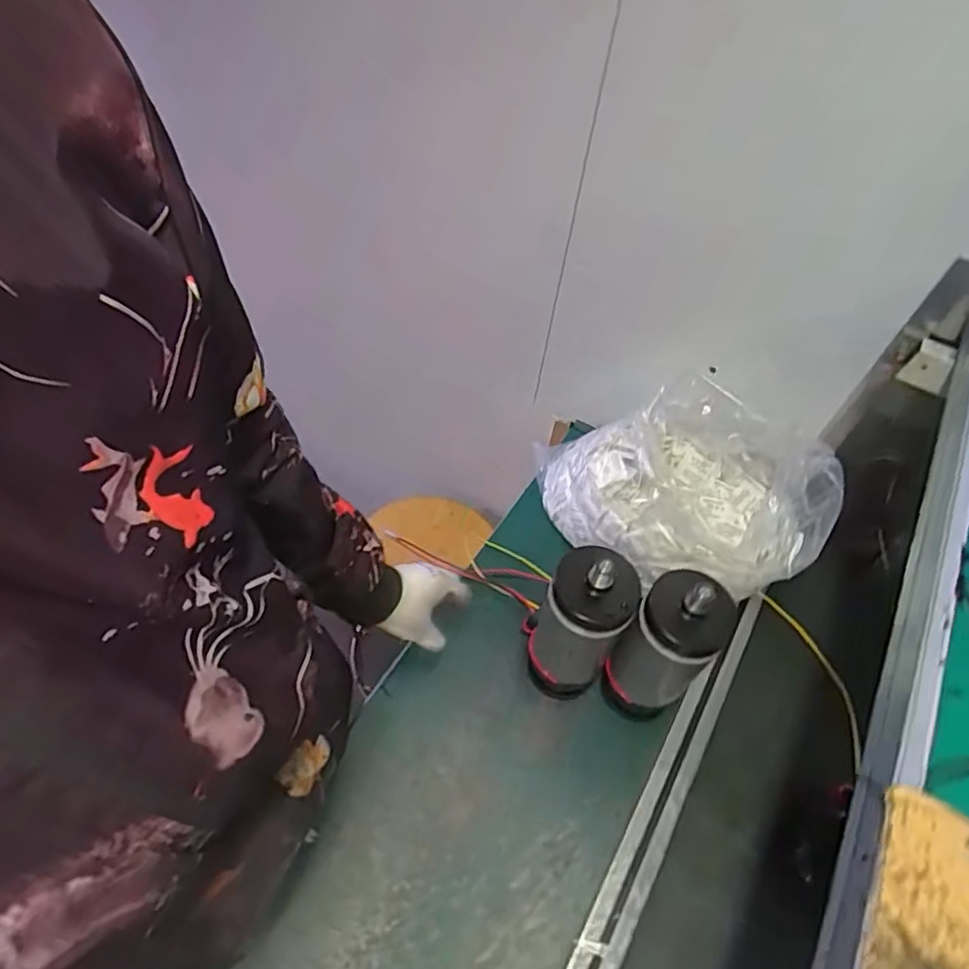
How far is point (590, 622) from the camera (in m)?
0.611
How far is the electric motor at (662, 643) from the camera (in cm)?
64.4
